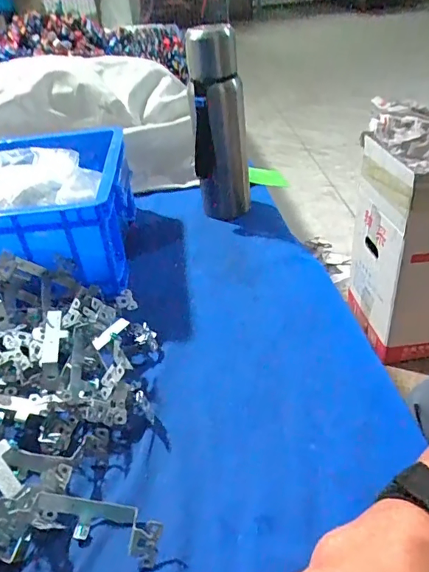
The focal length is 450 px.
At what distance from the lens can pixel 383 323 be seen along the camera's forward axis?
116.3cm

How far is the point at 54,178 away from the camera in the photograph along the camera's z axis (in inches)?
23.05

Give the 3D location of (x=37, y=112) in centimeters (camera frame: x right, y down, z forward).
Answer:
(-30.0, -29.4, 76.3)

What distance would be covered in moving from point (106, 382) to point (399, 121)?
3.561ft

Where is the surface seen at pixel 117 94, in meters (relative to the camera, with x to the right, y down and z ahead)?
(-0.177, -0.349, 0.821)

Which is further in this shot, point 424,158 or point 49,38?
point 49,38

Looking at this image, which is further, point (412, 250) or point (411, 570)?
point (412, 250)

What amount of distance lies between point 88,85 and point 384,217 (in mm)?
737

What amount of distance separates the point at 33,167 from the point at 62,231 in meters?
0.171

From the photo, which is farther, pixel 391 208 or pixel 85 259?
pixel 391 208

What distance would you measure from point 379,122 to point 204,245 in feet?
2.595

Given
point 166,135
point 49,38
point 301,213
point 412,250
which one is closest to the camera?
point 166,135

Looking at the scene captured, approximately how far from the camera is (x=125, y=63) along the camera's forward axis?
789mm

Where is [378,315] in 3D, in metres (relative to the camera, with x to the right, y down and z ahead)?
(0.431, 0.078, 1.182)

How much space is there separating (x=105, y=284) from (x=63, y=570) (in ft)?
0.960

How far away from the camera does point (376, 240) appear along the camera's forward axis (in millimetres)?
1160

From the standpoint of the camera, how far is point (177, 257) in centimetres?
60.3

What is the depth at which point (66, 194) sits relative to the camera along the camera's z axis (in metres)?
0.564

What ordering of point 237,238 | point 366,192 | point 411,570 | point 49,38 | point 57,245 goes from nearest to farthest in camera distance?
point 411,570 < point 57,245 < point 237,238 < point 366,192 < point 49,38

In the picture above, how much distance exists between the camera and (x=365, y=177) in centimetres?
108.5

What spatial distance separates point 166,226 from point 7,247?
0.763ft

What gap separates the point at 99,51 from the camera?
1.489 meters

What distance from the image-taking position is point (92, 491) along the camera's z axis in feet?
1.135
